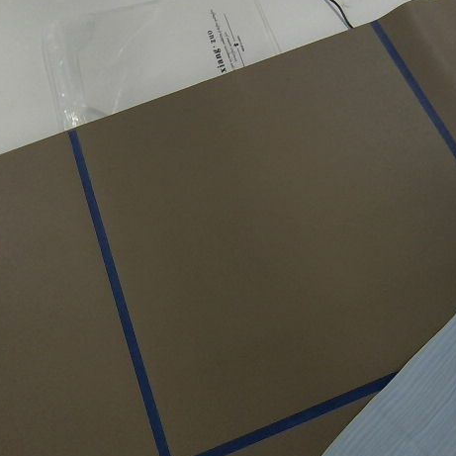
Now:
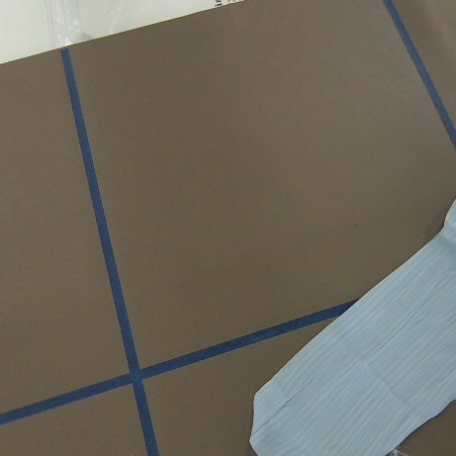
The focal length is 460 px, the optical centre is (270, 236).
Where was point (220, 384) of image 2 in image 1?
out of view
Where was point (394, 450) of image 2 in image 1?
out of view
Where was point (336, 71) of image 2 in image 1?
[350, 129]
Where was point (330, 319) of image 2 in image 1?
[370, 396]
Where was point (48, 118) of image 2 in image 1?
[62, 201]
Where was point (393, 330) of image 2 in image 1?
[438, 404]
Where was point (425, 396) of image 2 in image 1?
out of view
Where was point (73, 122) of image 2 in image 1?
[87, 203]
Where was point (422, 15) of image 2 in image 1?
[432, 64]
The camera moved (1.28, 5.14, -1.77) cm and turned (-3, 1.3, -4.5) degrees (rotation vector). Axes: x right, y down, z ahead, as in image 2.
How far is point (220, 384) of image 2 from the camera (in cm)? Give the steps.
Same point in image 1: out of view, so can't triangulate
Estimated depth ≈ 44.6 cm
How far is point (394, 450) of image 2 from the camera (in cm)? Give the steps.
Same point in image 1: out of view, so can't triangulate
Estimated depth ≈ 42.7 cm
